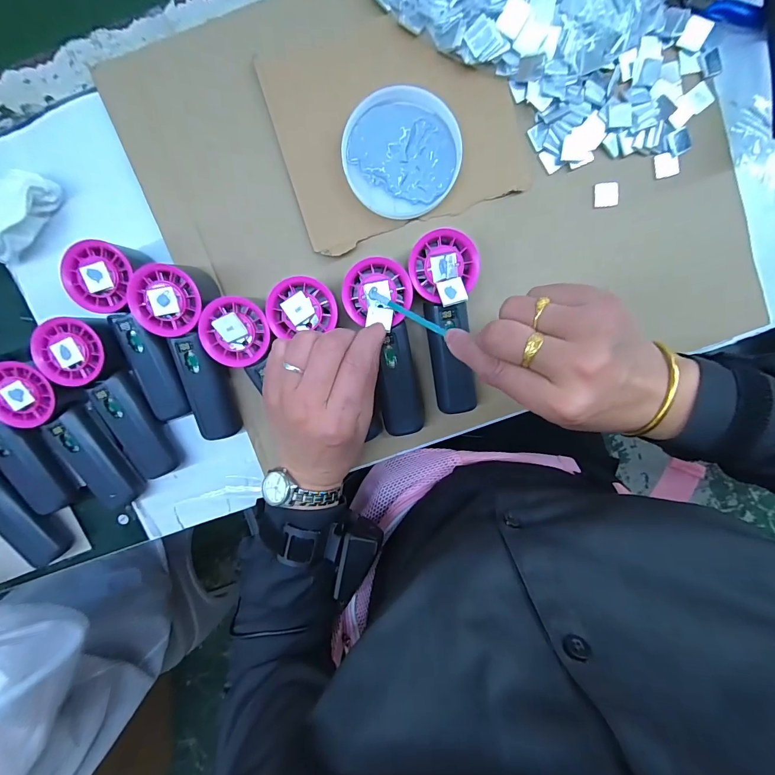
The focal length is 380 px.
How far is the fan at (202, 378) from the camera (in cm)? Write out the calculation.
Opposite edges: (145, 265), (240, 430)
Physical size: about 16.9 cm
Apparent size = sqrt((240 - 145)^2 + (430 - 265)^2) = 190 px
Depth = focal length * physical size / apparent size = 380 * 16.9 / 190 = 33.8 cm
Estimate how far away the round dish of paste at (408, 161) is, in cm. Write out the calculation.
Opposite edges: (401, 85), (401, 220)
Physical size: about 11.9 cm
Apparent size = 220 - 85 = 135 px
Depth = focal length * physical size / apparent size = 380 * 11.9 / 135 = 33.5 cm
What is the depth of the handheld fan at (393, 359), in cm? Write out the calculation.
Opposite edges: (365, 257), (422, 428)
Physical size: about 15.5 cm
Apparent size = sqrt((422 - 365)^2 + (428 - 257)^2) = 180 px
Depth = focal length * physical size / apparent size = 380 * 15.5 / 180 = 32.7 cm
